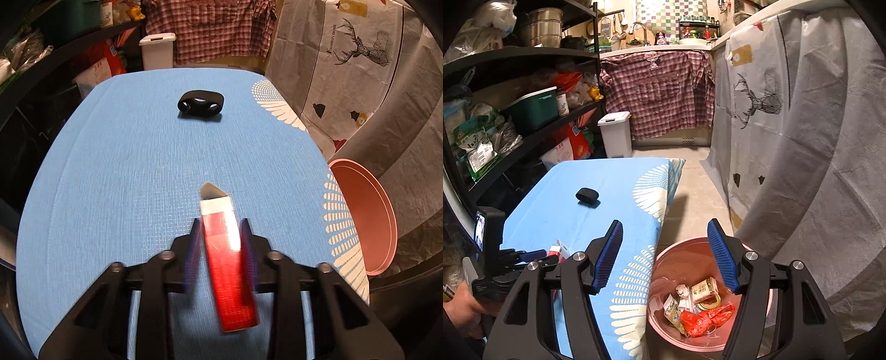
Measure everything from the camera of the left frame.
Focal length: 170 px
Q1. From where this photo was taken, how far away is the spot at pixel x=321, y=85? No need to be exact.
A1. about 0.48 metres

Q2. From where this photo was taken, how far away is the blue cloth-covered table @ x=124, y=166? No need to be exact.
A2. about 0.18 metres

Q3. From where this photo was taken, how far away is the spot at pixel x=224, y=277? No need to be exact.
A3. about 0.11 metres

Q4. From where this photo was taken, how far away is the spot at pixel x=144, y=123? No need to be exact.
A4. about 0.23 metres

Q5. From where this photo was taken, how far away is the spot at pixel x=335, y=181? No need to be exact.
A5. about 0.20 metres

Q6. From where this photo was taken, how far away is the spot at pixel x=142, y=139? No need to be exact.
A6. about 0.21 metres

